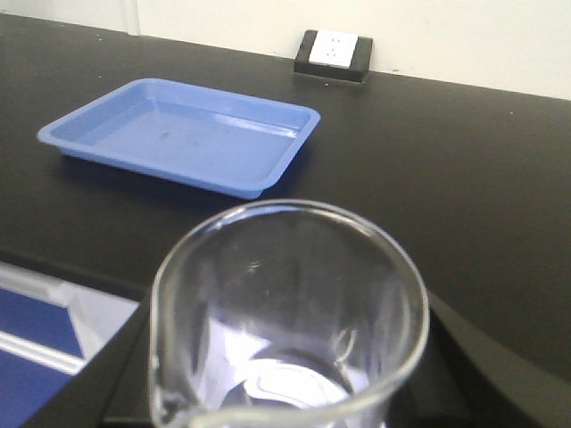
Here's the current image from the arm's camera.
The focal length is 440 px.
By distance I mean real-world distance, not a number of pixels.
The spot at (229,205) and the spot at (374,408) are 448 mm apart.
The photo places the spot at (361,118) at a depth of 751 mm.
In camera coordinates, the spot at (167,349) has a depth of 89 mm.
The camera is separated from the spot at (199,268) by 107 mm.
